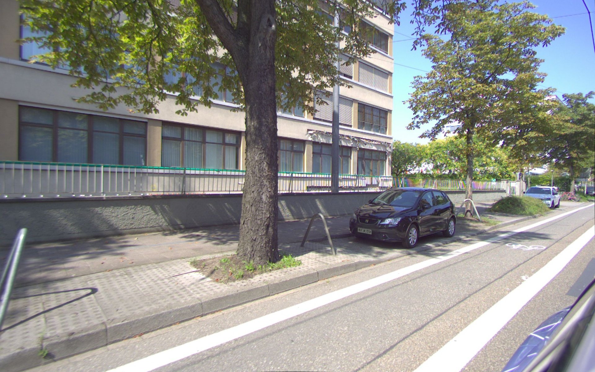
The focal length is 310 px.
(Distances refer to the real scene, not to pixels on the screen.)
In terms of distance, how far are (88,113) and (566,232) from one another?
1970 cm

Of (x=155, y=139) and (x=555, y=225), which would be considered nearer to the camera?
(x=555, y=225)

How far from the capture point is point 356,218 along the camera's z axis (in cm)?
807

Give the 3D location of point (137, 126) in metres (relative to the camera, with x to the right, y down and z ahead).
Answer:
(-8.41, -2.88, 16.54)

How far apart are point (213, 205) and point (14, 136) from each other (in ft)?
34.3

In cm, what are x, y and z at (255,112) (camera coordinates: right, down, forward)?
(-65, -114, 521)

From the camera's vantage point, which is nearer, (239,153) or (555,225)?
(555,225)

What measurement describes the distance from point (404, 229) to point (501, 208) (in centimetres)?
1244

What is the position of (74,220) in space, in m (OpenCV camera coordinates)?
(-4.94, 0.82, 6.93)

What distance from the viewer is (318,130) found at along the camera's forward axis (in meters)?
24.9

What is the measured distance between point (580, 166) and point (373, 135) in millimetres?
21179

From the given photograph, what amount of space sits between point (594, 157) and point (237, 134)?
43628mm

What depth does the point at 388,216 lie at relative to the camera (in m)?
7.34

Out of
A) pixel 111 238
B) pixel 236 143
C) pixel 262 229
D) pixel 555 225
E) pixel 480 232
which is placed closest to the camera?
pixel 111 238

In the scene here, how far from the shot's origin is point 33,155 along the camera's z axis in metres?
13.7

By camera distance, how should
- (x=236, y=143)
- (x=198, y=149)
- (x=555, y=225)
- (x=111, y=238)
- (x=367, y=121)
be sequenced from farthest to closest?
(x=367, y=121) → (x=236, y=143) → (x=198, y=149) → (x=555, y=225) → (x=111, y=238)

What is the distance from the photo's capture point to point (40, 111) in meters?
13.8

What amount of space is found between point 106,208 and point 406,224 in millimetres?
7170

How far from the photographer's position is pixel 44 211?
658 cm

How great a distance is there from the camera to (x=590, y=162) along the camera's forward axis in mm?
37584

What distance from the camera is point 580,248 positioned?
7150 millimetres

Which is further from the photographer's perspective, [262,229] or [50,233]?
[262,229]

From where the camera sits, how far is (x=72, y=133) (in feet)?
48.2
